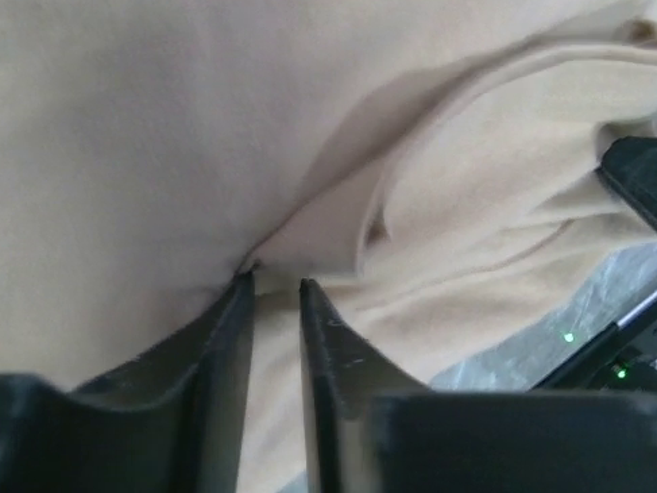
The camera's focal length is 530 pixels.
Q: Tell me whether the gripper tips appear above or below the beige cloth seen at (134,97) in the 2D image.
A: below
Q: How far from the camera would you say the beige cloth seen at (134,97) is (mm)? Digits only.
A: 114
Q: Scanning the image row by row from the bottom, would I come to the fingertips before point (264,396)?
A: no
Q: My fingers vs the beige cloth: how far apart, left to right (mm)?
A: 29 left
